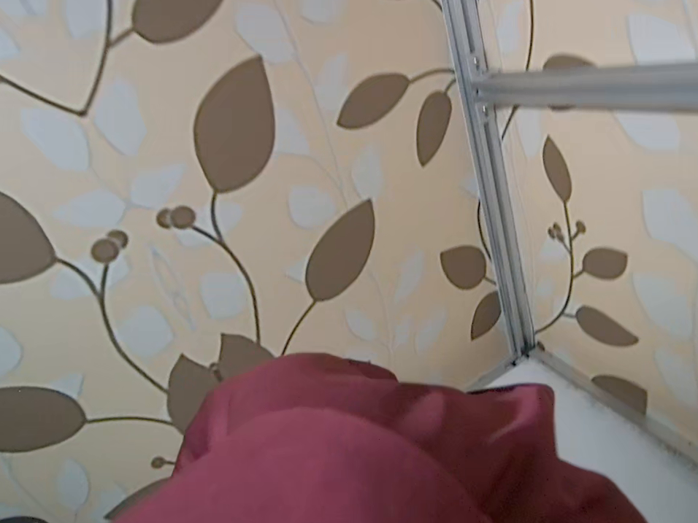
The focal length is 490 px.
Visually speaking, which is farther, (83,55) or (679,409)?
(679,409)

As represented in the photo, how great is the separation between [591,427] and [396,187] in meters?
0.413

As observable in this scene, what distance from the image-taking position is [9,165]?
52.9 centimetres

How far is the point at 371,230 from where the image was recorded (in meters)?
0.697

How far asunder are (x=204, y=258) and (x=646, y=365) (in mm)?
575

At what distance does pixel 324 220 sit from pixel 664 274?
1.355 ft

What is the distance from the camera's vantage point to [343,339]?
2.397 feet

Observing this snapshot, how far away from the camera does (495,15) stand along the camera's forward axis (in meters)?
0.602

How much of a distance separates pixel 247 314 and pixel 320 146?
9.02 inches

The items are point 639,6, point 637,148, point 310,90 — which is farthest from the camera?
point 310,90

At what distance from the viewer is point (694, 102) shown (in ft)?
1.345

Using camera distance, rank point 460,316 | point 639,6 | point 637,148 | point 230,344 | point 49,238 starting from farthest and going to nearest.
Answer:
1. point 460,316
2. point 230,344
3. point 49,238
4. point 637,148
5. point 639,6

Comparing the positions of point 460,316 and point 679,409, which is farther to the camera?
point 460,316

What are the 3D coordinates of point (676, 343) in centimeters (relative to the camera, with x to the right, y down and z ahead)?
(38.2, 8.9, 54.2)

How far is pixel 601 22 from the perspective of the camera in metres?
0.473

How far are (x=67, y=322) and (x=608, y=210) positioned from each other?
25.25 inches

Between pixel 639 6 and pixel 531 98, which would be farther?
pixel 531 98

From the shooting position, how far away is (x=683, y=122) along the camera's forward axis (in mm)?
433

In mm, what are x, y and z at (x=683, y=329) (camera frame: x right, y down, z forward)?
(380, 72, 527)

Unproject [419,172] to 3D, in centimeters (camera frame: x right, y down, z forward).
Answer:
(10.4, -11.9, 70.0)

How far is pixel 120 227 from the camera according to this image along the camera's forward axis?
0.580m

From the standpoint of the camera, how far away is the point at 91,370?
2.011 ft

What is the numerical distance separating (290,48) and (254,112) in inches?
3.24
